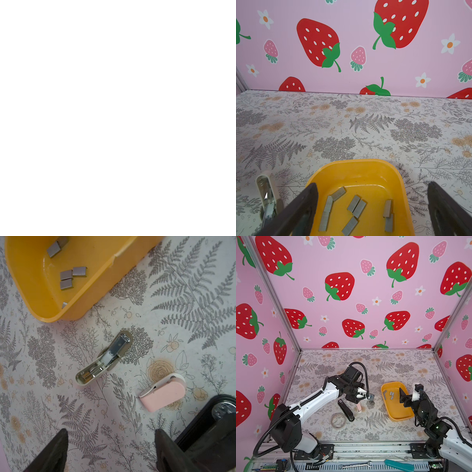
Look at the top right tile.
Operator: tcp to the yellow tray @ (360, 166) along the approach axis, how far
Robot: 0.127 meters
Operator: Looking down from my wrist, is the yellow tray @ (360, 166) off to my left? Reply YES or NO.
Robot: YES
